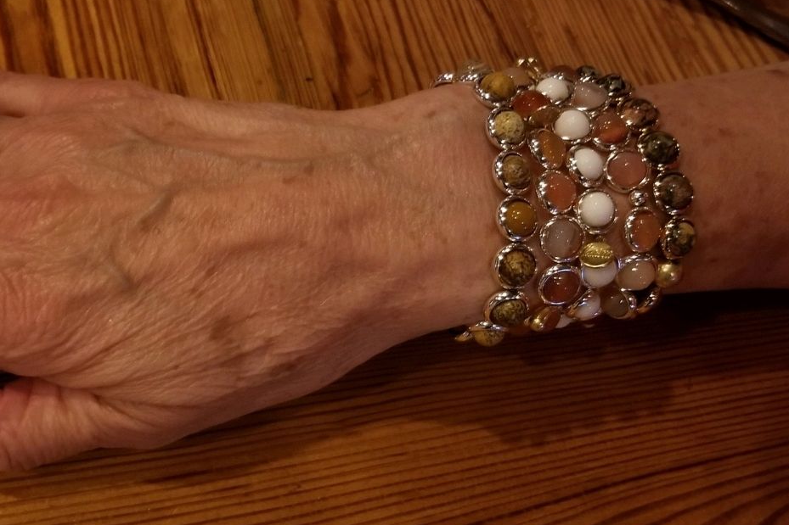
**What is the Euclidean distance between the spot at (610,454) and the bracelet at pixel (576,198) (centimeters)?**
8

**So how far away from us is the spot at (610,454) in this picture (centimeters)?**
32

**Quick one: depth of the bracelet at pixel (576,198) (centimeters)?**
30

